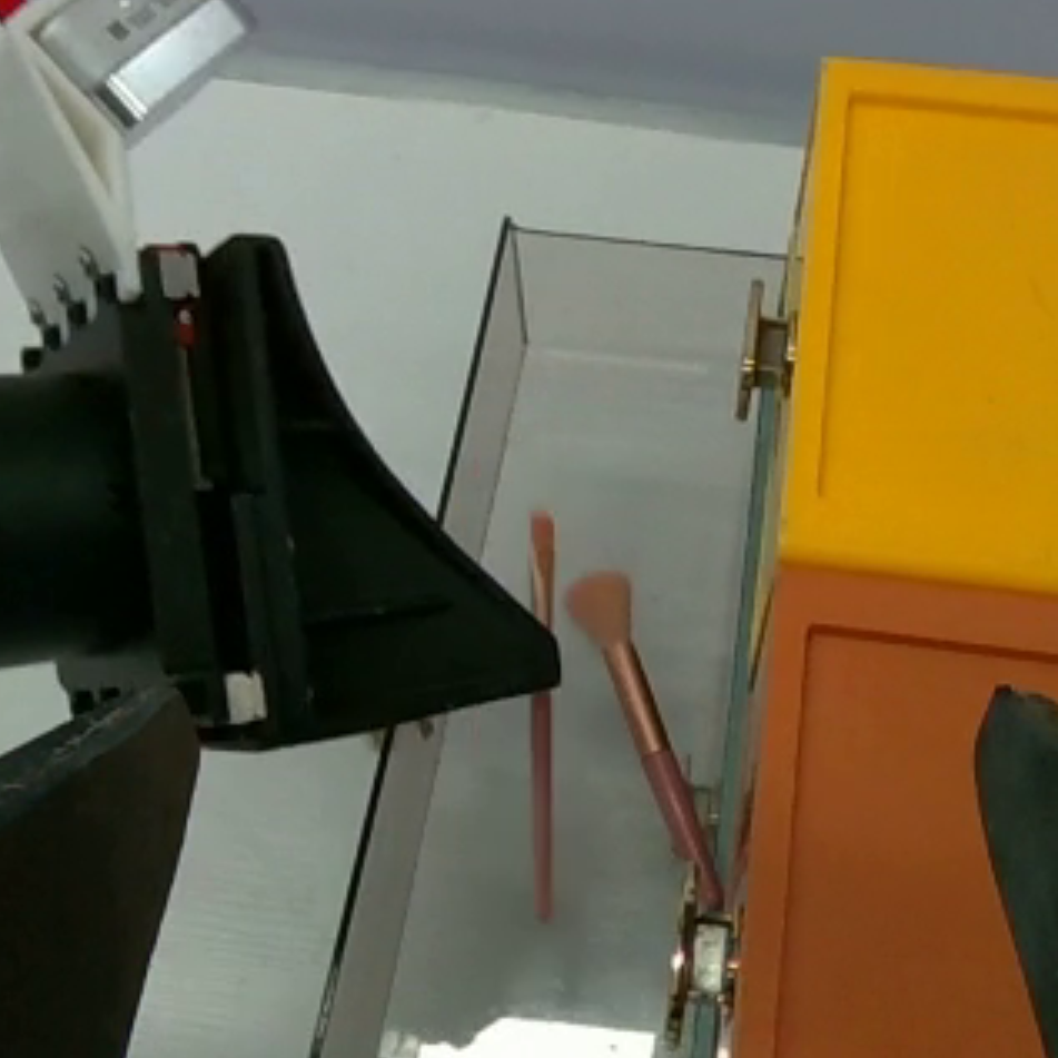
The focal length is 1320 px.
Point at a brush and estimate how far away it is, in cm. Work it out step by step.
Location: (599, 602)
Opposite edges: (592, 574), (674, 845)
Size in pixels = sqrt((674 - 592)^2 + (845 - 574)^2) = 283 px
Actual size: about 9.5 cm
Depth = focal length * actual size / size in pixels = 1320 * 9.5 / 283 = 44.3 cm
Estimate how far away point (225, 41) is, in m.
0.26
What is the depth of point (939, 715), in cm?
27.9
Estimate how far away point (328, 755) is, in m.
0.52
